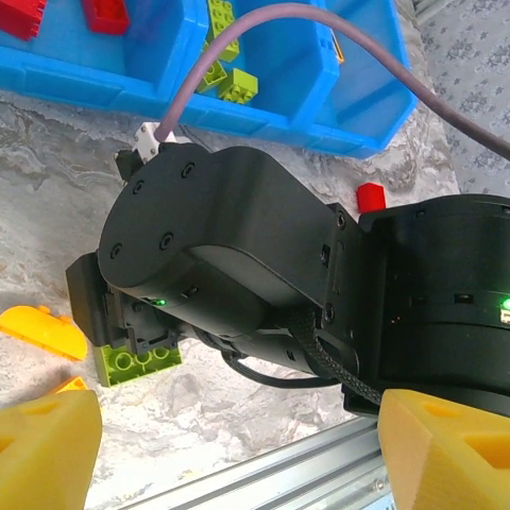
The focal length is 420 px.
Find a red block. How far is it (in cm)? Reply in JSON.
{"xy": [106, 15], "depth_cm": 37.5}
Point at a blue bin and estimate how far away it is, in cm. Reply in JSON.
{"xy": [315, 103], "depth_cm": 42.1}
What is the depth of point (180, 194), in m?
0.138
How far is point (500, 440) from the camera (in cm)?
6.9
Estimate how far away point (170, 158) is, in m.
0.153
